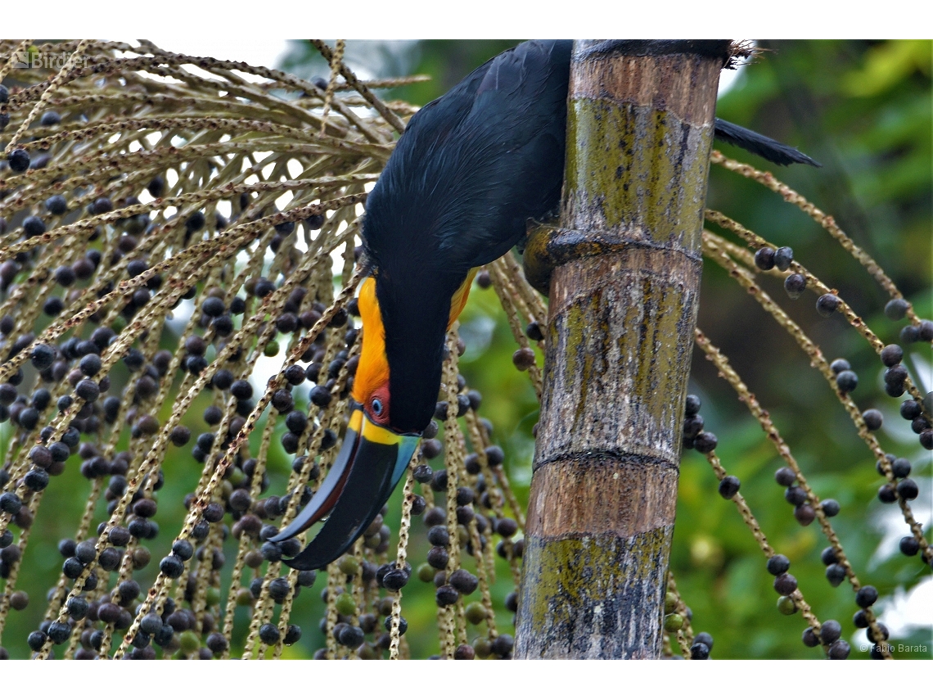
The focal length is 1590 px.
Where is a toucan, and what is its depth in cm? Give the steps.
Location: (440, 254)
Opposite edges: (287, 564), (560, 41)
Size in the image = sqrt((560 - 287)^2 + (564 - 41)^2) = 590 px
Actual size: about 39.8 cm
Distance = focal length * actual size / size in the image = 1590 * 39.8 / 590 = 107.3 cm
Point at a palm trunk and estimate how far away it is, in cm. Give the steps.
Location: (618, 349)
Opposite edges: (585, 657), (651, 46)
Size in the image = sqrt((651 - 585)^2 + (657 - 46)^2) = 615 px
Actual size: about 34.6 cm
Distance = focal length * actual size / size in the image = 1590 * 34.6 / 615 = 89.5 cm
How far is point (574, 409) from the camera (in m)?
0.890
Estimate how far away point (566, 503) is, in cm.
87.9
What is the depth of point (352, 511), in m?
0.992
